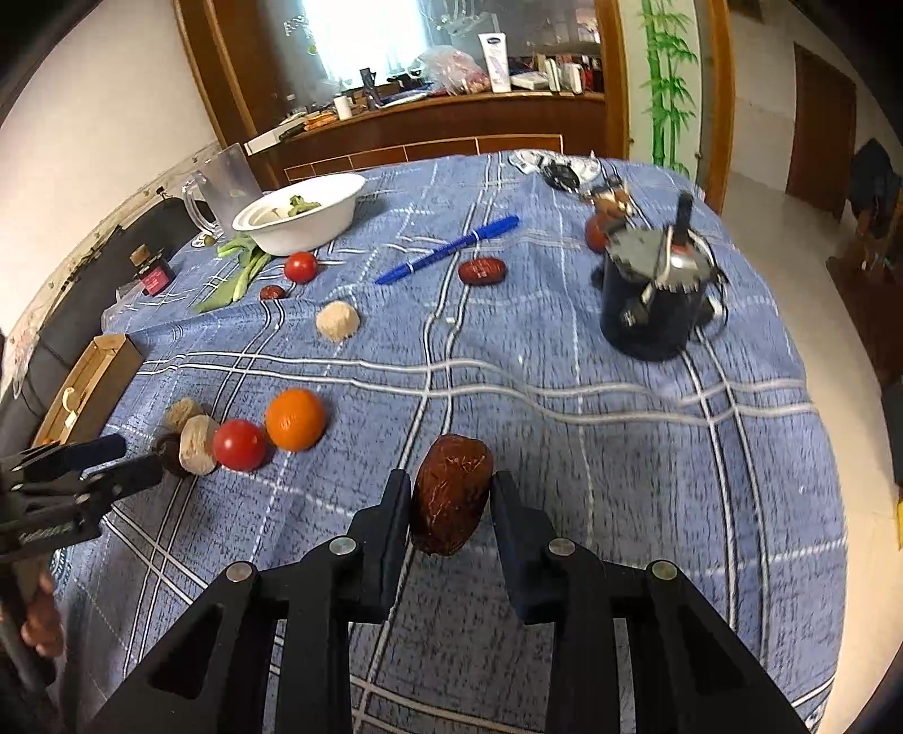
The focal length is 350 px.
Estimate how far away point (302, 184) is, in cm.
35.3
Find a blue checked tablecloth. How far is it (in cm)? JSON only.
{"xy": [593, 452], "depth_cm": 14.0}
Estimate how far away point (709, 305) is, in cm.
15.3
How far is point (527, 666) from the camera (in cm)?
9.3
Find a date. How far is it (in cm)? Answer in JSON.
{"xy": [450, 497], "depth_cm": 10.3}
